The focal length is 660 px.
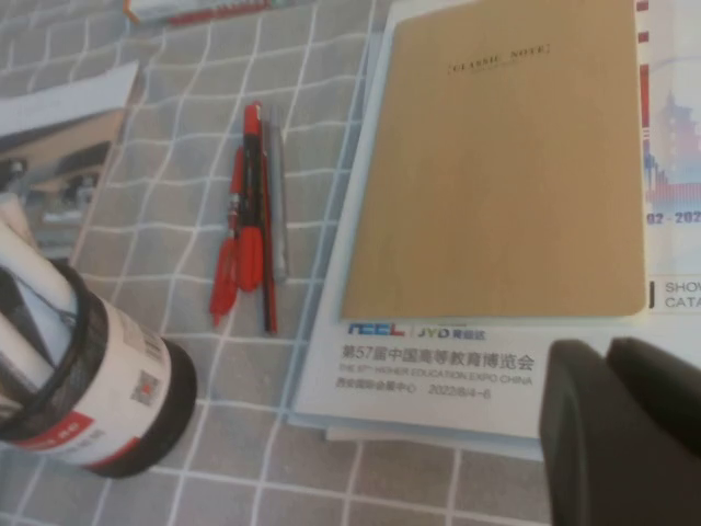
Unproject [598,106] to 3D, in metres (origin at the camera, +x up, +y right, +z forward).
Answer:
(0.082, 0.128, 0.334)

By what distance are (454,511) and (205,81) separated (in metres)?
0.371

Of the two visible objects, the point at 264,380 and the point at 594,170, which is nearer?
the point at 594,170

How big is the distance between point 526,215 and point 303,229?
0.458 ft

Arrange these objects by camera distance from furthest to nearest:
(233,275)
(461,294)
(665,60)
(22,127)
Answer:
(22,127) → (233,275) → (665,60) → (461,294)

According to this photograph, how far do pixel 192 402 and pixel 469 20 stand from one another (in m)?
0.276

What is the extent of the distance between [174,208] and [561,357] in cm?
38.1

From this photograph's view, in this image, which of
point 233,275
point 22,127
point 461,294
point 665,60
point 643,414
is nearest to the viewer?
point 643,414

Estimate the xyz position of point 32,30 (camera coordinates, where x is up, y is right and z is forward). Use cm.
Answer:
(23.9, -30.7, 66.3)

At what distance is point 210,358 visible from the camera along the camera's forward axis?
0.380 meters

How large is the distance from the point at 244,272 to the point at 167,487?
4.92 inches

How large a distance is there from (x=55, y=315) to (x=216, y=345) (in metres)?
0.092

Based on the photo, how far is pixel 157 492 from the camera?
352mm

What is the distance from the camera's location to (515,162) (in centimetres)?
33.7

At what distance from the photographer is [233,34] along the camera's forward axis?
532mm

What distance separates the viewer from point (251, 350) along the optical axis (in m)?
0.373

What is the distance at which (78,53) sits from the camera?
0.607 metres

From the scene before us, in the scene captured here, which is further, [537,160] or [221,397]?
[221,397]

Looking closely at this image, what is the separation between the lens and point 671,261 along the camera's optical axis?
0.292 m

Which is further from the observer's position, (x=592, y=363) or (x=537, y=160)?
(x=537, y=160)

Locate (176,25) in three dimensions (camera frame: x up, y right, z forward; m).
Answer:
(0.209, -0.140, 0.568)

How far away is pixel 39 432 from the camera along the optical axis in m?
0.304

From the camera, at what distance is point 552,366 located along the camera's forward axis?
115mm
